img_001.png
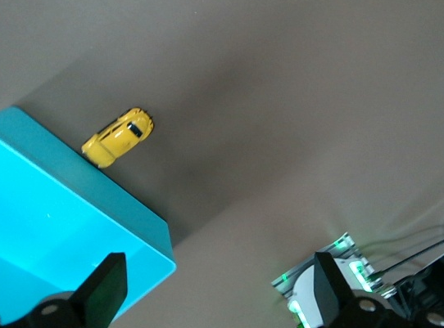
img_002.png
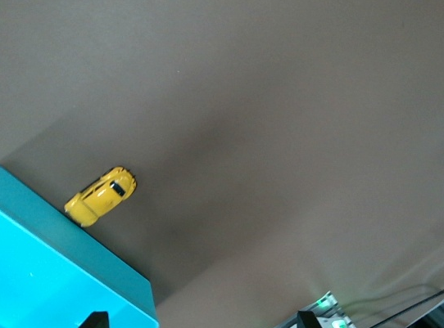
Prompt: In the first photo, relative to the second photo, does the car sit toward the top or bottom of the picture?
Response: Top.

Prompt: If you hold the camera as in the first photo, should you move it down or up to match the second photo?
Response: Up.

